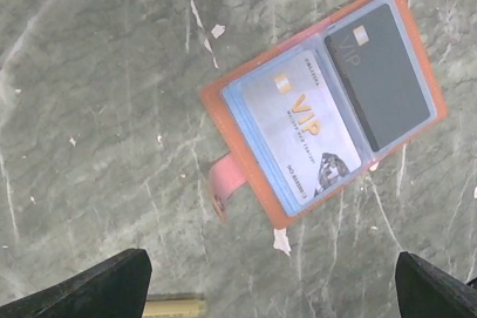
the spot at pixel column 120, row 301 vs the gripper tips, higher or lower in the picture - Lower.
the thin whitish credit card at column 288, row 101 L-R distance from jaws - Left 4 mm.
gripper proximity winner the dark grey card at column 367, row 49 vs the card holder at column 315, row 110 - The card holder.
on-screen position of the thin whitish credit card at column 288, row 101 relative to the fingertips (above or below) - Above.
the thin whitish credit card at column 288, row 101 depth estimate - 290 mm.
